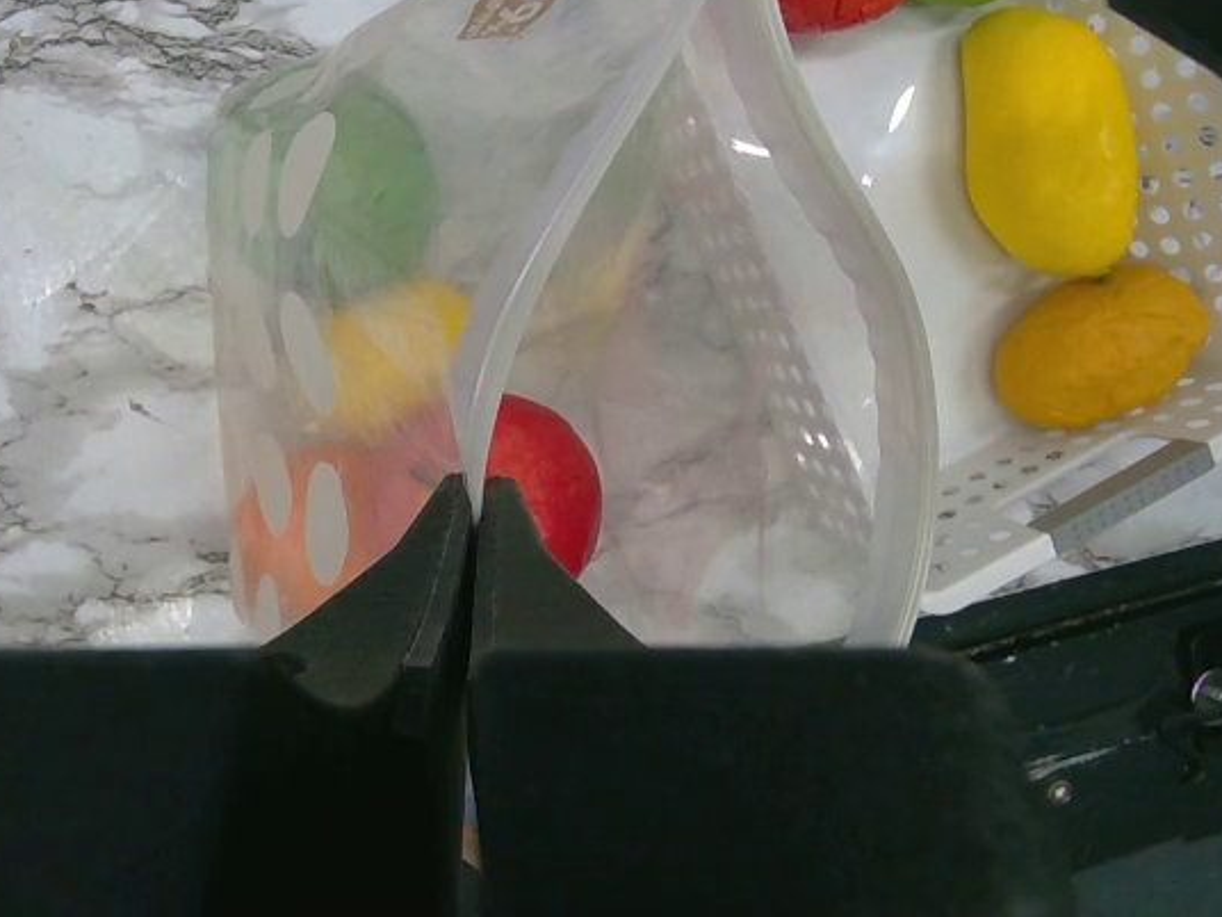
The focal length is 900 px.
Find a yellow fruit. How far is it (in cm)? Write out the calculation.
Pixel: (1049, 128)
Opposite edges: (1047, 11), (1054, 271)
Apparent size = sqrt((1054 - 1047)**2 + (271 - 11)**2) = 260 px
Physical size ~ 11.0 cm
Distance from the camera = focal length * physical size / apparent size = 900 * 11.0 / 260 = 38.1 cm
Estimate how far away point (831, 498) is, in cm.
39.9
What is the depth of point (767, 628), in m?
0.42
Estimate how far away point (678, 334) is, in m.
0.40
